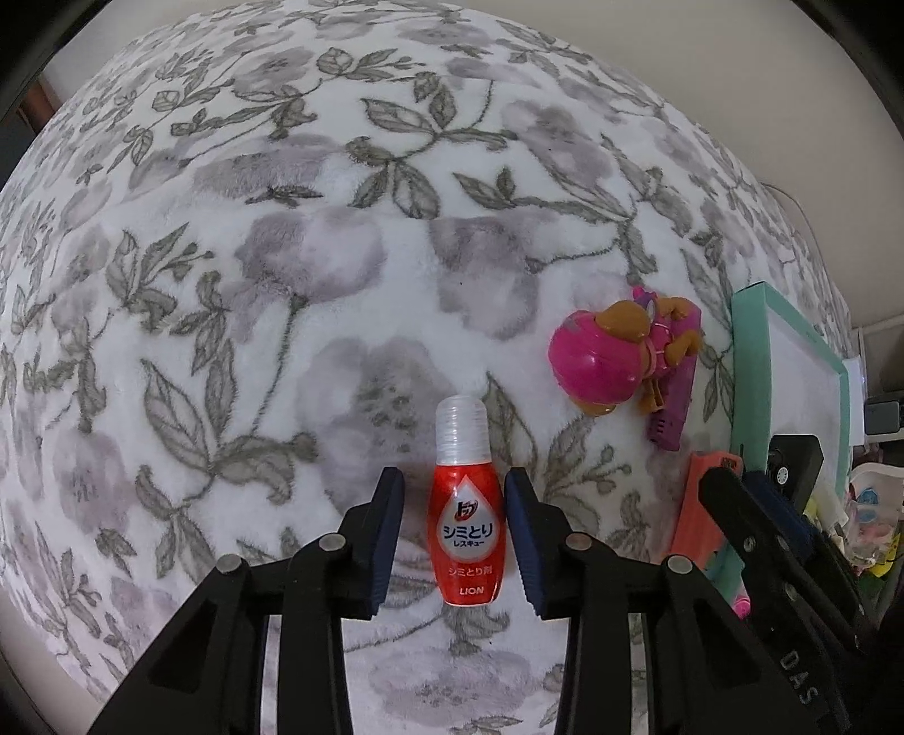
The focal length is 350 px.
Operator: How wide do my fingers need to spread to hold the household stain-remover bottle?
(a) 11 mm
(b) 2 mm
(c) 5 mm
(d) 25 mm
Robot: d
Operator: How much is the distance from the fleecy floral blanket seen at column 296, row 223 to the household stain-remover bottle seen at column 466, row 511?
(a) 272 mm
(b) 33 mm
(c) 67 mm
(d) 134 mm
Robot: d
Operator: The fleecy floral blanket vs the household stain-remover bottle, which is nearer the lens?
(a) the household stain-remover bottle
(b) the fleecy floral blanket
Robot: a
